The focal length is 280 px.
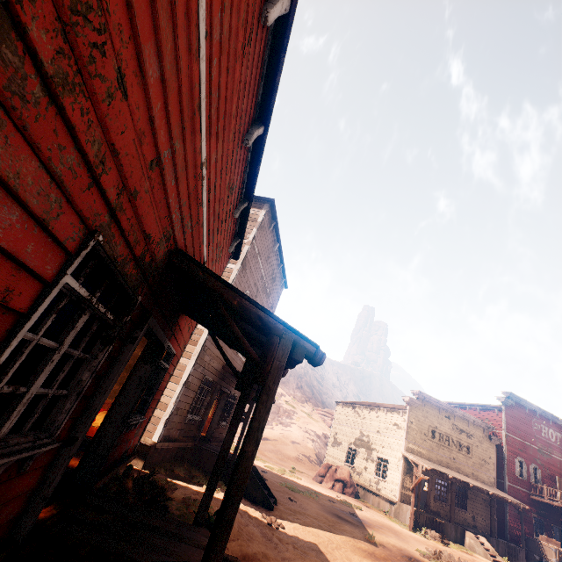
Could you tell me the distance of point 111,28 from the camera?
1.41 m

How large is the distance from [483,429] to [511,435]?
396cm

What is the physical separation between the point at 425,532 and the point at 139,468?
1828cm

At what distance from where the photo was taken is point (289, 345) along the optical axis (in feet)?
11.4

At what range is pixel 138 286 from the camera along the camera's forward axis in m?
3.03

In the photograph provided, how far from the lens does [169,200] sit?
286cm

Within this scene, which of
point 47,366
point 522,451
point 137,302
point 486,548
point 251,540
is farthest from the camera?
point 522,451

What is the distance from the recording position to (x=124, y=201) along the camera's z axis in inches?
83.7

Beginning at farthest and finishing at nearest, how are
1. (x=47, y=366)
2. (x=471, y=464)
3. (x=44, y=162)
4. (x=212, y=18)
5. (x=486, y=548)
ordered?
(x=471, y=464) > (x=486, y=548) > (x=212, y=18) > (x=47, y=366) > (x=44, y=162)

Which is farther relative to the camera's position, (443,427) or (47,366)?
(443,427)

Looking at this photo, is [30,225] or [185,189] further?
[185,189]

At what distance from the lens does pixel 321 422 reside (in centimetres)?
5147

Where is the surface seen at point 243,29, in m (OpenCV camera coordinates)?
(-0.39, -2.64, 2.95)

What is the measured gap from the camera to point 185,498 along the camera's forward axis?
7.19 metres

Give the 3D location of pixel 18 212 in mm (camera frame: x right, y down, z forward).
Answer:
(-1244, -326, 1329)

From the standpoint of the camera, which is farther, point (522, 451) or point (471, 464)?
point (522, 451)

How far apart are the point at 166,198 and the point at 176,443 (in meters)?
9.63

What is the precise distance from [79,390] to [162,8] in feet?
10.1

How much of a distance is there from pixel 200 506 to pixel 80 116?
210 inches

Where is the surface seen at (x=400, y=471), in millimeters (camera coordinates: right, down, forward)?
(8758, 13891, 20531)

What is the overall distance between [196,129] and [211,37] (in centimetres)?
74

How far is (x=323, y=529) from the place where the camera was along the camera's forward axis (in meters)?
10.2

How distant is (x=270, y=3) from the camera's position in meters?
3.24
